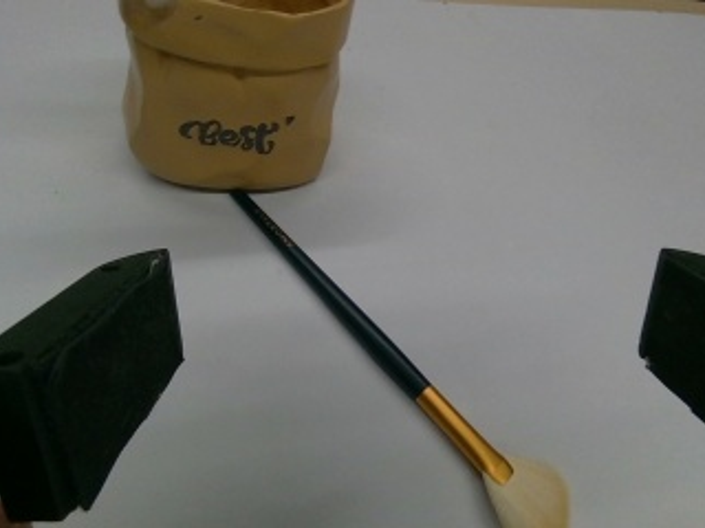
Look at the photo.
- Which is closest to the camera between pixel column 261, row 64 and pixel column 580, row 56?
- It's pixel column 261, row 64.
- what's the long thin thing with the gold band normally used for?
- it's normally used for brushing on something like paint or makeup powder.
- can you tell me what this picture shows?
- a dark-handled fan brush with a gold ferrule and pale bristles lies in front of a tan, sack-shaped pot, with two dark gripper jaws at the sides.
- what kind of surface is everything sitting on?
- a plain white surface
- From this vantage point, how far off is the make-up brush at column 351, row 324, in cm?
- About 16.4 centimetres.
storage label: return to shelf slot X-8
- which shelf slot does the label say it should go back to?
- it should go back to shelf slot X-8.
